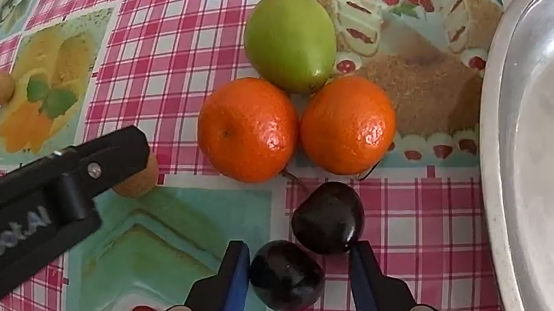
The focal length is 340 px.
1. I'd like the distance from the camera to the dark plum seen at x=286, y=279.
~11.3 centimeters
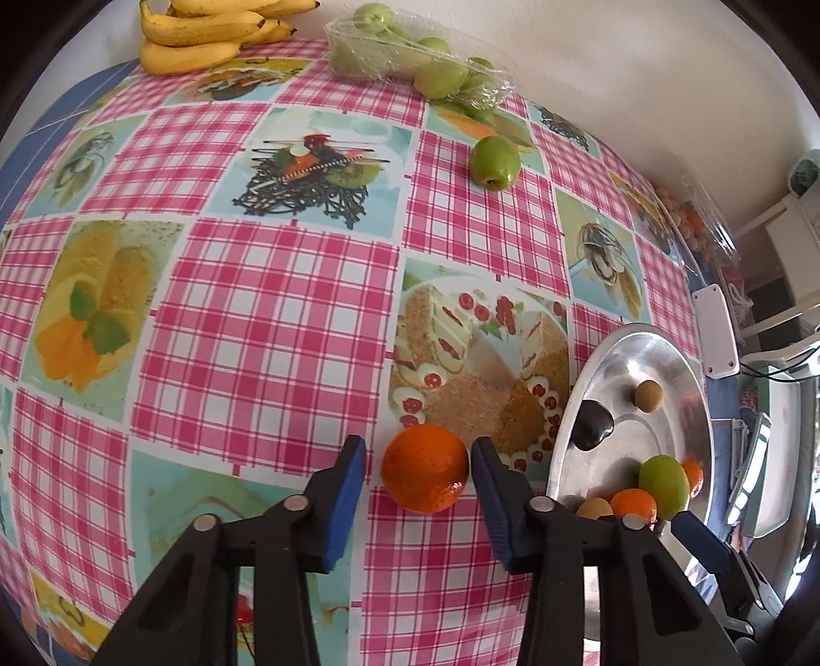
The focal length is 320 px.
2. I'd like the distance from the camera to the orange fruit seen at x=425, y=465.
~11.3 centimeters
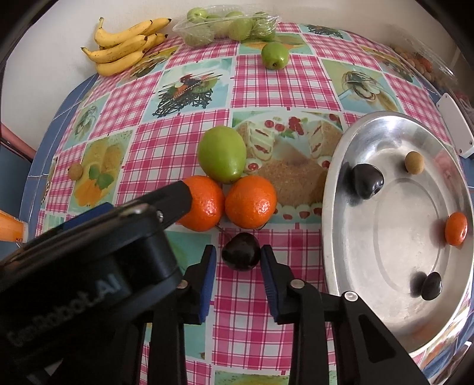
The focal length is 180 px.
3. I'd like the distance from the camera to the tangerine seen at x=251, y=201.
~11.3 centimeters
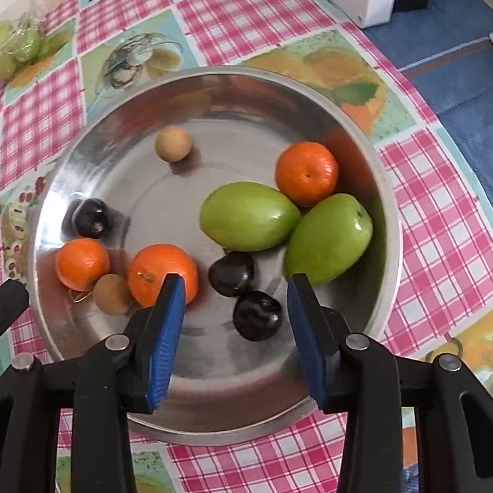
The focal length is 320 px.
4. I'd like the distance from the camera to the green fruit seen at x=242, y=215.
~16.5 centimeters
